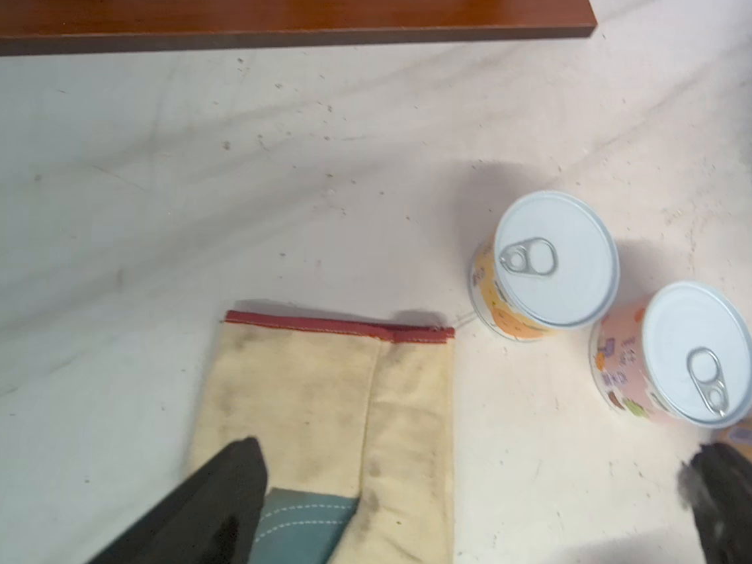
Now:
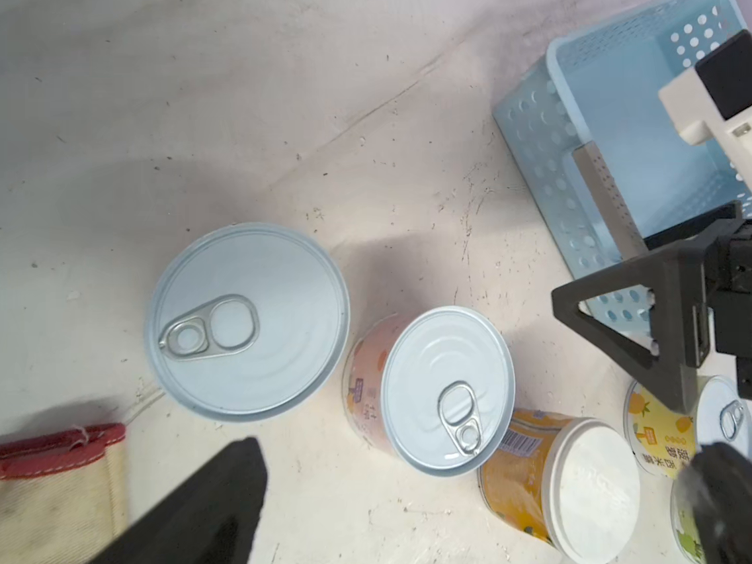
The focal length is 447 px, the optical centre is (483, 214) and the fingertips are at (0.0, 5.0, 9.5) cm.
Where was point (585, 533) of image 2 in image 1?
out of view
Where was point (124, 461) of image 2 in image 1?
[452, 354]
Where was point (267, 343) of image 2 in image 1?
[563, 276]
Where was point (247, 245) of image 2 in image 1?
[551, 206]
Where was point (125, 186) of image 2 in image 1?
[455, 176]
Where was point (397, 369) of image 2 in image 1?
[654, 322]
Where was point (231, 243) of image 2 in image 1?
[541, 204]
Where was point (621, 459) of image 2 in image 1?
out of view
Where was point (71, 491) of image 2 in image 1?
[429, 359]
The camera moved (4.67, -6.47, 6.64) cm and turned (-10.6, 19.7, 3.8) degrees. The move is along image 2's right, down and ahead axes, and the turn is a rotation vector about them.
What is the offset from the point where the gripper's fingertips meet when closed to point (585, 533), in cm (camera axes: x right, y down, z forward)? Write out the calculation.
Same point in image 1: out of view, so can't triangulate
Depth ~ 23.0 cm
Right of the camera ~ 5.3 cm
Down from the camera ~ 15.4 cm
From the fingertips = (right, down, depth) - fingertips = (5.3, 15.4, 23.0) - (0.0, 5.0, 9.5) = (5.3, 10.4, 13.5) cm
If I closed now, would that point be between the fingertips? no
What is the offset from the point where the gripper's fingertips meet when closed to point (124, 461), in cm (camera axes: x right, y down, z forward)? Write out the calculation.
Same point in image 1: (452, 354)
Lens distortion: small
Without the rotation = (452, 354) rotated by (10.6, -19.7, -3.8) degrees = (299, 281)
Parallax in y = 281 - 461 = -180 px
Pixels from centre = 281 - 214 = 67 px
Depth = (focal length * move down - pixels from centre * move ahead) / parallax = (447 * (-6.47) - 67 * 6.64) / (-180) = (-2892.09 - 444.88) / (-180) = -3336.97 / (-180) = 18.5 cm
Right of the camera ~ -14.9 cm
Down from the camera ~ 9.6 cm
From the fingertips = (right, down, depth) - fingertips = (-14.9, 9.6, 18.5) - (0.0, 5.0, 9.5) = (-14.9, 4.6, 9.0) cm
If I closed now, would that point be between the fingertips? no
